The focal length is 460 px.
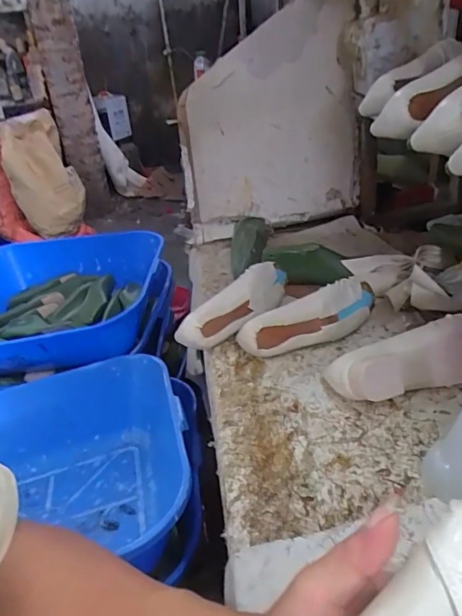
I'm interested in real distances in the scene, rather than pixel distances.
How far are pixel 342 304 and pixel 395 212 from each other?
1.466 ft

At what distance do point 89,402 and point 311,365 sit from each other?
594 millimetres

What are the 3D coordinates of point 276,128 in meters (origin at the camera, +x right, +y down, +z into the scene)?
(0.094, -0.365, 0.936)

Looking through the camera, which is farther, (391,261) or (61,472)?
(61,472)

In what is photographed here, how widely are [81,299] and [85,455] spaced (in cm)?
49.4

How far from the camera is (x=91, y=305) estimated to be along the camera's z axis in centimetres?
130.6

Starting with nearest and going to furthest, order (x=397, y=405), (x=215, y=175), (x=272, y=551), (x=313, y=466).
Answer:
(x=272, y=551) → (x=313, y=466) → (x=397, y=405) → (x=215, y=175)

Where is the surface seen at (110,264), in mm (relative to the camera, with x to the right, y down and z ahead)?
(-381, -139, 1451)

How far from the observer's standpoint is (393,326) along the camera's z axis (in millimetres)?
717

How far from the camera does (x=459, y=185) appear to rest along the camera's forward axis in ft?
3.165

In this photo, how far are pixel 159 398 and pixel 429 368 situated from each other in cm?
60.4

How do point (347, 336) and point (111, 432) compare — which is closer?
point (347, 336)

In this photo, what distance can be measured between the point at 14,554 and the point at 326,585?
234mm

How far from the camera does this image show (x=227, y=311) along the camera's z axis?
0.699 meters

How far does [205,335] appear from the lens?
2.197 feet

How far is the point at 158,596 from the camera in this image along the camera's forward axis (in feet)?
0.980

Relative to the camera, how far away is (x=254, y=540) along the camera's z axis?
0.446m

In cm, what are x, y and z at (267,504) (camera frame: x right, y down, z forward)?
(3.8, 20.3, 47.7)

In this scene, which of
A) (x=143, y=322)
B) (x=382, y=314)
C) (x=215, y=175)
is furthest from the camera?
(x=143, y=322)

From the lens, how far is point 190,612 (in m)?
0.279

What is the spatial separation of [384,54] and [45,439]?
3.259 ft

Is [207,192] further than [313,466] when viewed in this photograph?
Yes

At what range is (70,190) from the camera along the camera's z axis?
2549mm
